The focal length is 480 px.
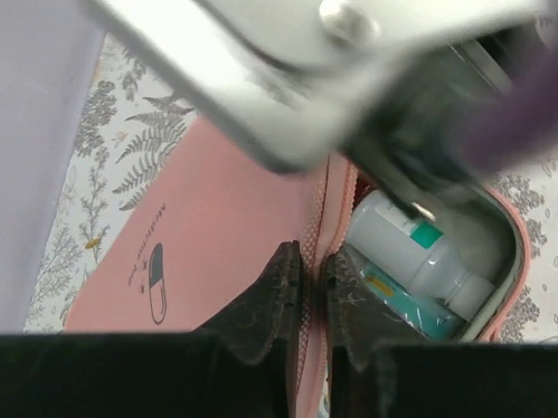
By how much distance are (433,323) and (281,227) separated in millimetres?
174

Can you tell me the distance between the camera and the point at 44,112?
48.8 centimetres

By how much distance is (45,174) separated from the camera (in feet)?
1.649

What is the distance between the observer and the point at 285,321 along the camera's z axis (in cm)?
8.7

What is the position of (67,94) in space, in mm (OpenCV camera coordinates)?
(-215, -118, 507)

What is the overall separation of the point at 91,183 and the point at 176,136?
106mm

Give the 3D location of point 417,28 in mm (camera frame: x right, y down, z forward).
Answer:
(17, -23, 58)

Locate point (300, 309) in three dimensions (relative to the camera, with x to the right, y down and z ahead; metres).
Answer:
(0.005, 0.021, 0.104)

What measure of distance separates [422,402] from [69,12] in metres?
0.547

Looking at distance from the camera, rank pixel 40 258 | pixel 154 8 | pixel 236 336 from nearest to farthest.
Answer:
1. pixel 154 8
2. pixel 236 336
3. pixel 40 258

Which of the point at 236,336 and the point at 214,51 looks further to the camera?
the point at 236,336

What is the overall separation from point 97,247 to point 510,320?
370 millimetres

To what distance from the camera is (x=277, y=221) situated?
17.4cm

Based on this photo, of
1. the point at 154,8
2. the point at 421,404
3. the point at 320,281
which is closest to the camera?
the point at 421,404

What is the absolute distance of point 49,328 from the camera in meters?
0.492

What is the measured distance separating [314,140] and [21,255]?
0.513 m

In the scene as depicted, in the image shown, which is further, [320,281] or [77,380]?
[320,281]

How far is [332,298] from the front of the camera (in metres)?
0.098

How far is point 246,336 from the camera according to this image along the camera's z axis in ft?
0.261

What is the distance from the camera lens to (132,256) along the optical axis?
227mm

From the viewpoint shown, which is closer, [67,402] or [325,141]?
[67,402]

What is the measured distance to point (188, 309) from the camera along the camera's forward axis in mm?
212

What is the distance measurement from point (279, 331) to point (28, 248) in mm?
493
